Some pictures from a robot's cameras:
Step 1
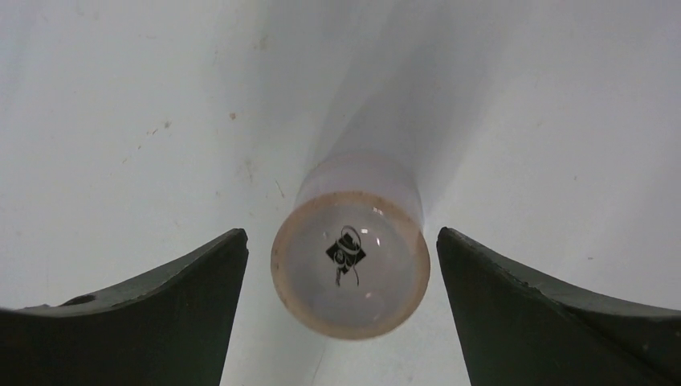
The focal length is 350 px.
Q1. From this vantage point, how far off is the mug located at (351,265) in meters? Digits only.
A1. 0.152

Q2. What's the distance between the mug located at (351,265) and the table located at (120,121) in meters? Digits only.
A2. 0.196

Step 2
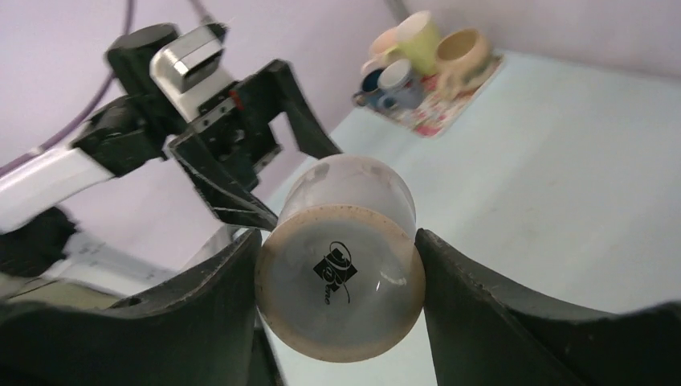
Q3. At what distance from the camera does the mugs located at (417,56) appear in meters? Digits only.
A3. 0.696

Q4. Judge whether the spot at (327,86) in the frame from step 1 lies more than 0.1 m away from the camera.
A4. Yep.

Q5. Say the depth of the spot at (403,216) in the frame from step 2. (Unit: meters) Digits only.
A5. 0.126

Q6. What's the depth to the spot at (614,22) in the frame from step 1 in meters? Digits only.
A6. 0.207

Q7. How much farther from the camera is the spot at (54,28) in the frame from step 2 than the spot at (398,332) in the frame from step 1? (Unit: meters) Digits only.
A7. 0.368

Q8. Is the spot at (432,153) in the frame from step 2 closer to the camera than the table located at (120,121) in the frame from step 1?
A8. Nope.

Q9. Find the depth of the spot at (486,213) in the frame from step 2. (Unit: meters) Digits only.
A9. 0.511

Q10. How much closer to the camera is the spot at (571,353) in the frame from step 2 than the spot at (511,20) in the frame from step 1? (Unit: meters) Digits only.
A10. 0.158

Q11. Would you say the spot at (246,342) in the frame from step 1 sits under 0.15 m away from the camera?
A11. Nope.

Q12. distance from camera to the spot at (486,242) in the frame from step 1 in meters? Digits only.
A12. 0.233

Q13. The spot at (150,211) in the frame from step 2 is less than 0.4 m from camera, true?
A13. Nope.

